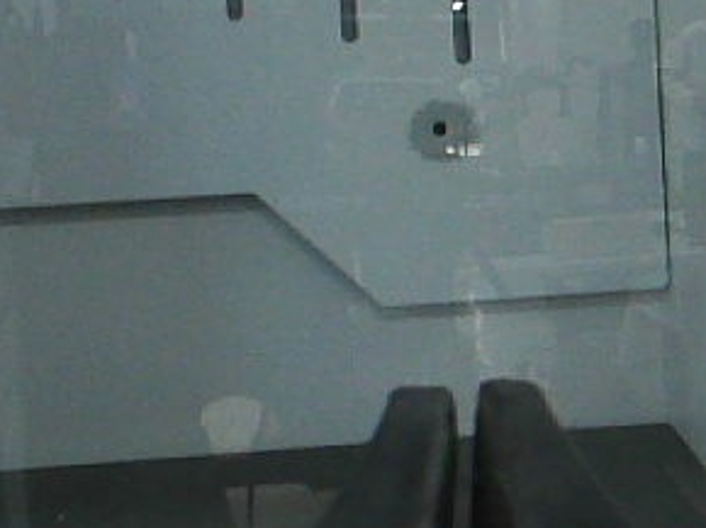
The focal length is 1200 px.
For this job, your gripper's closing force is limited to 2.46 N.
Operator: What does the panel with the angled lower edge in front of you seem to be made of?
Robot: It looks like painted sheet metal, though a smooth plastic is also possible.
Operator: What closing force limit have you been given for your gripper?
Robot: The closing force limit is 2.46 N.
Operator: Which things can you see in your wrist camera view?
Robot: I can see a grey-blue panel with slots and a small dark hole, a flat surface behind it, a dark strip below, faint reflections and two dark gripper fingers.
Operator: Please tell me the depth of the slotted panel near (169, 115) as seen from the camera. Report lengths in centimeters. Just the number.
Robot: 92.5
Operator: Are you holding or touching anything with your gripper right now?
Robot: No, nothing can be seen held between the gripper's dark fingers.
